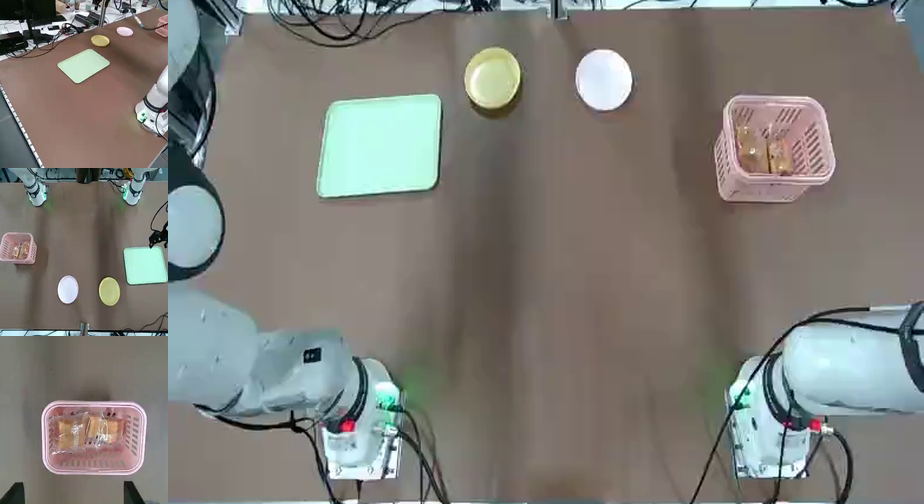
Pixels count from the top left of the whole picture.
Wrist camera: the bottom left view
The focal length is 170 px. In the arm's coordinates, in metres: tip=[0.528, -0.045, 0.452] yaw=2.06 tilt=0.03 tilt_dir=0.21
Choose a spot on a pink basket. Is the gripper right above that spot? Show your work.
Pink basket: pixel (94, 472)
Where the gripper would land: (83, 426)
Gap right in the image ≈ 0.029 m
Gap up in the image ≈ -0.121 m
Image right, in the arm's axes = (cos(yaw), sin(yaw)) = (cos(2.06), sin(2.06)) = (-0.470, 0.883)
Image up, in the arm's axes = (-sin(yaw), cos(yaw)) = (-0.883, -0.470)
Move = gap right × image right + gap up × image up = 0.029 × (-0.470, 0.883) + (-0.121) × (-0.883, -0.470) = (0.093, 0.082) m
Target = tip + move = (0.528, -0.045) + (0.093, 0.082) = (0.621, 0.037) m
Length of the move = √(0.093² + 0.082²) = 0.124 m
Lined up (within 0.02 m)? 0.124 ≥ 0.02, so no
